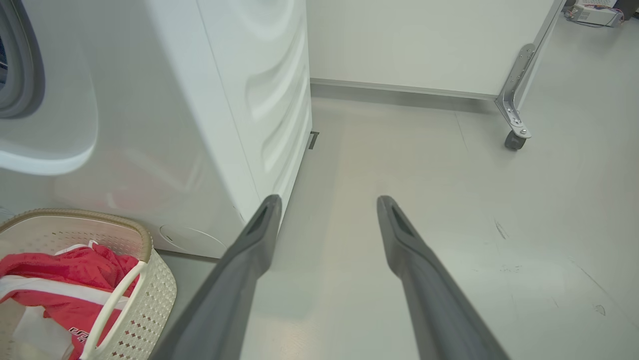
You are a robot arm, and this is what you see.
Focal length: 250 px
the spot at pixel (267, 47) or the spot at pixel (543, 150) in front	The spot at pixel (267, 47).
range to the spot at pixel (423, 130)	0.784 m.
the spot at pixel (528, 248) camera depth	0.501 m.
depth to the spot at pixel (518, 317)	0.414 m.
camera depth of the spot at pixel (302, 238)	0.531 m.
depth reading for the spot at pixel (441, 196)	0.601 m.
